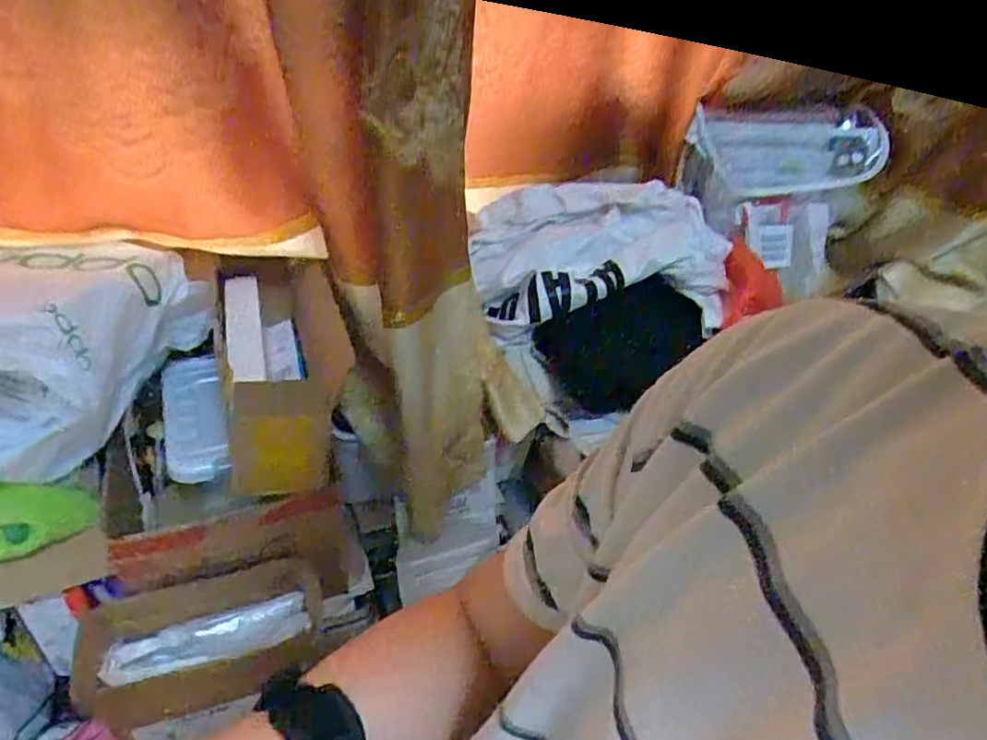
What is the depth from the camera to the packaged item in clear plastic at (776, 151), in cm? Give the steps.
Edges: (687, 143), (889, 142)
Physical size across the line of sight ≈ 25.8 cm
Apparent size = √((889 − 687)² + (143 − 142)²) = 202 px
Focal length ≈ 690 px
Distance from the camera = focal length × physical size ÷ apparent size = 690 × 25.8 ÷ 202 = 88.1 cm
